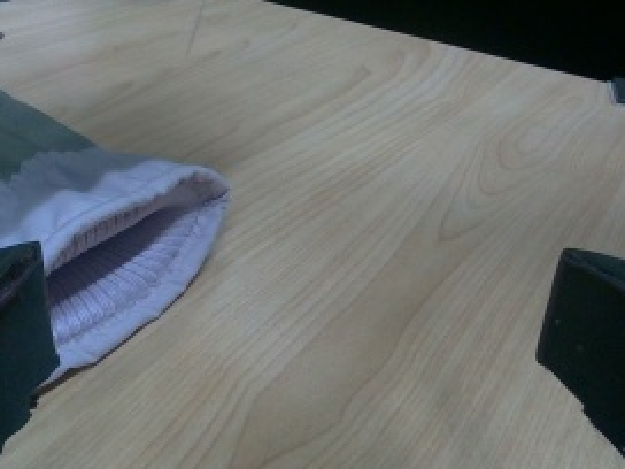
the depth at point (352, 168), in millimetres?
255 millimetres.
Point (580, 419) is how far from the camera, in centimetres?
15.3 centimetres from the camera.
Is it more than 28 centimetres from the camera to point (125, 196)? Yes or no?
No.
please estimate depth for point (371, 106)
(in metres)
It's roughly 0.314 metres from the lens.
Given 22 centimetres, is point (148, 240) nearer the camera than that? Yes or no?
Yes.
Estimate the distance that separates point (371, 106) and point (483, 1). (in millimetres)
That's roughly 192 millimetres.
